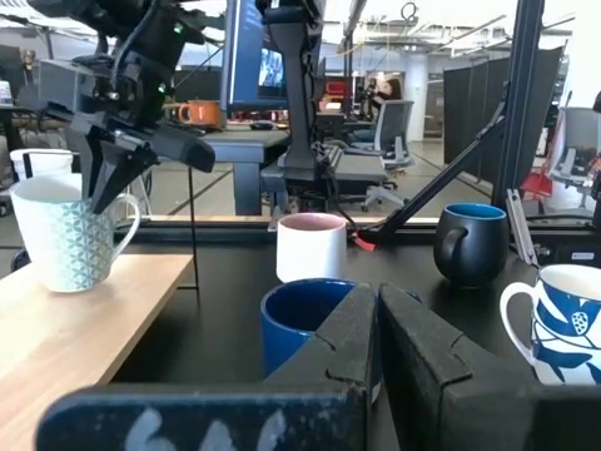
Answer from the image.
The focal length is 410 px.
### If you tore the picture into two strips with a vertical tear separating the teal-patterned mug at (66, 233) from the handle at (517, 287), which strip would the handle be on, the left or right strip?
right

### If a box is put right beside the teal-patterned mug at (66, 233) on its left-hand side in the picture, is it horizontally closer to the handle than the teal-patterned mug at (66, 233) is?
no

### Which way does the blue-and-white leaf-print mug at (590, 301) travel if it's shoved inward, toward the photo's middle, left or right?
left

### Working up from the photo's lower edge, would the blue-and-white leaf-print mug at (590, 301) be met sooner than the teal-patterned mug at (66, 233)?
yes

